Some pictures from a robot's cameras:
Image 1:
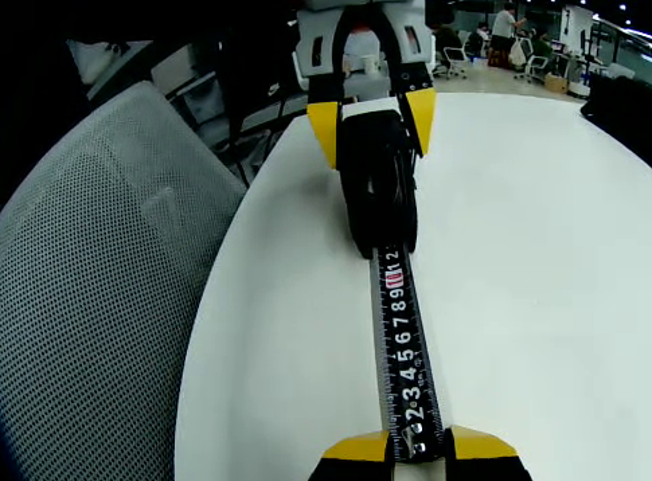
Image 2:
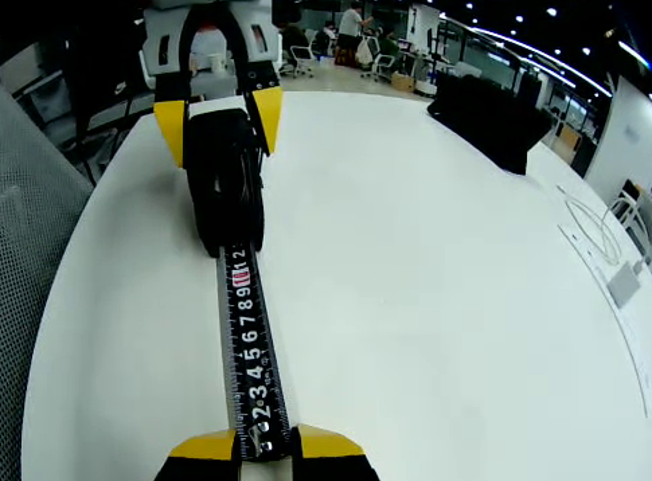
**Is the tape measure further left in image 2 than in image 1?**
Yes

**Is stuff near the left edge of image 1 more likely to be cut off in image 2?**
Yes

